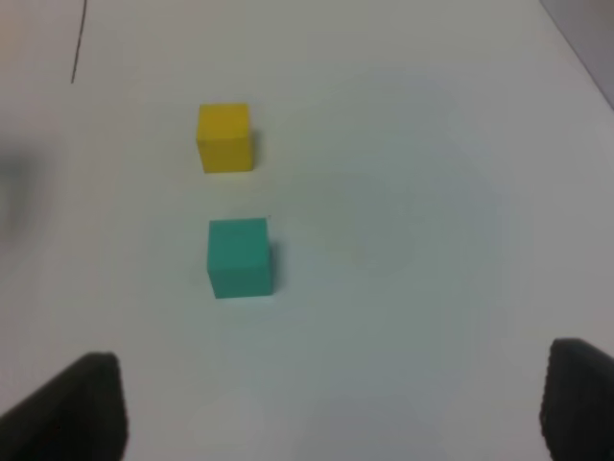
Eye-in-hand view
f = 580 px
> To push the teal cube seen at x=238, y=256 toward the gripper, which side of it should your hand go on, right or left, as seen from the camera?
left
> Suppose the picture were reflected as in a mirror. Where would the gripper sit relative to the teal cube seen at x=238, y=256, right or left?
left
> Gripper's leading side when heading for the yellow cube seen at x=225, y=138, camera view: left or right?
left
